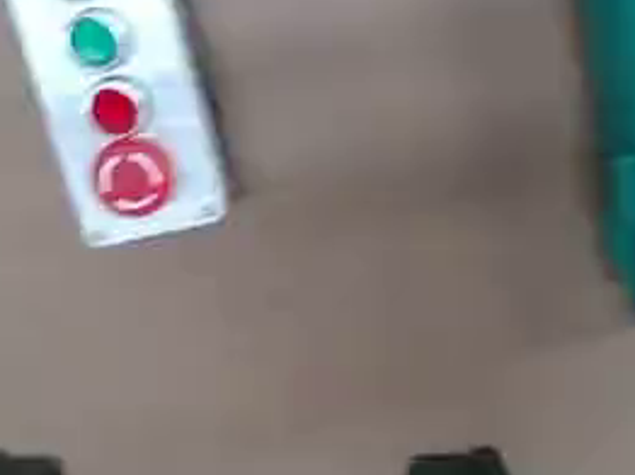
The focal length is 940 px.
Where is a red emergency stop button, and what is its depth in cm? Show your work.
Position in the image: (134, 170)
Edges: (93, 176), (173, 176)
Apparent span = 173 - 93 = 80 px
True span ~ 3.7 cm
Distance = focal length * true span / apparent span = 940 * 3.7 / 80 = 43.5 cm
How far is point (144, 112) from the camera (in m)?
0.440
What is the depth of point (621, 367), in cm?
56.6
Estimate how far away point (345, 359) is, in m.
0.564
